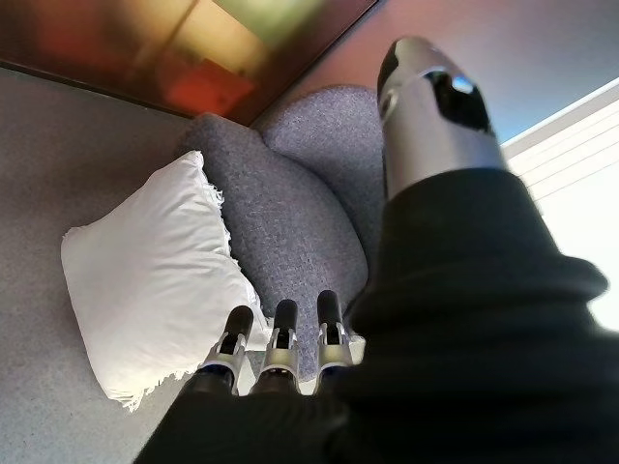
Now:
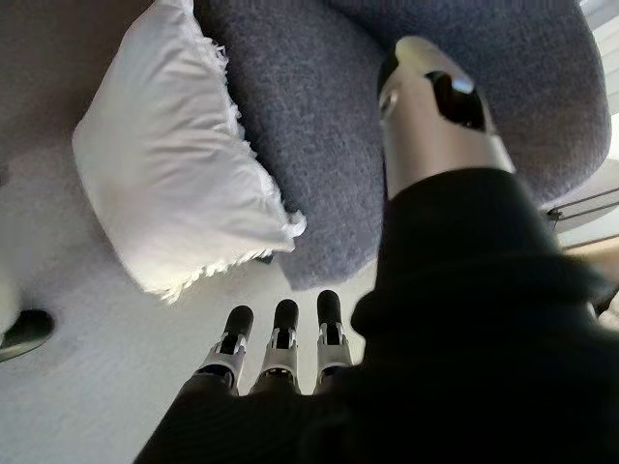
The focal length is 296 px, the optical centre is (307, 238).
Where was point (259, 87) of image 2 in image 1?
[247, 220]
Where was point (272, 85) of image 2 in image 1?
[257, 219]
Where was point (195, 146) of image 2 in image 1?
[198, 264]
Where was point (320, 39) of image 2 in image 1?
[288, 185]
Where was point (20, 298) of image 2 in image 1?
out of view
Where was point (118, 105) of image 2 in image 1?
[132, 229]
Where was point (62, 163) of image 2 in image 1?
[46, 269]
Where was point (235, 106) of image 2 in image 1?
[228, 233]
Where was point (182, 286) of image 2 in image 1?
[144, 392]
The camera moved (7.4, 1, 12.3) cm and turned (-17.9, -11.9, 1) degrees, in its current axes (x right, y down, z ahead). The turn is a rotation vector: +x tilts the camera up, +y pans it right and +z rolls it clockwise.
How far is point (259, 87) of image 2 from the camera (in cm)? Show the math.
Same point in image 1: (247, 220)
Lens distortion: small
Corrected for the turn = (247, 220) rotated by (17.9, 11.9, -1) degrees = (307, 124)
Shift in x = 307 − 259 = 48 px
Pixels from centre = 307 − 307 = 0 px
Depth = (focal length × move right − pixels from centre × move ahead) / shift = (296 × 7.4 − 0 × 12.3) / 48 = (2190.4 − 0) / 48 = 2190.4 / 48 = 45.6 cm
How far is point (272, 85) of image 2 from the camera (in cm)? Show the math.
Same point in image 1: (257, 219)
Lens distortion: small
Corrected for the turn = (257, 219) rotated by (17.9, 11.9, -1) degrees = (317, 122)
Shift in x = 317 − 272 = 45 px
Pixels from centre = 317 − 307 = 10 px
Depth = (focal length × move right − pixels from centre × move ahead) / shift = (296 × 7.4 − 10 × 12.3) / 45 = (2190.4 − 123) / 45 = 2067.4 / 45 = 45.9 cm
